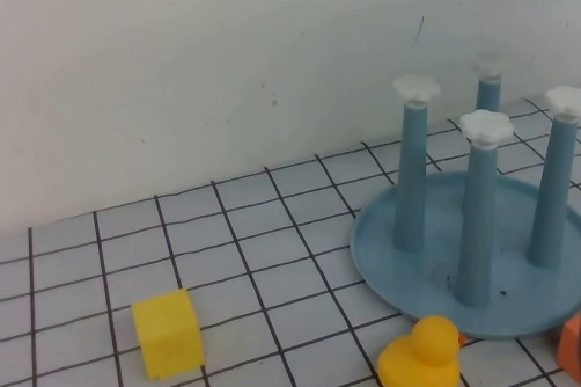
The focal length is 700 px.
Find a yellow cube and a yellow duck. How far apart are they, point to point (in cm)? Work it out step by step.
Yellow cube: at (168, 331), depth ≈ 43.4 cm
Yellow duck: at (418, 366), depth ≈ 42.6 cm
Difference across the image ≈ 15.4 cm
Depth difference = 43.4 − 42.6 = 0.8 cm
Straight-line distance = √(difference across the image² + depth difference²) = √(15.4² + 0.8²) = 15.4 cm
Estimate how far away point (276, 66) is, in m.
0.63
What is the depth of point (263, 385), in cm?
44.5
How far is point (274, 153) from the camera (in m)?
0.67
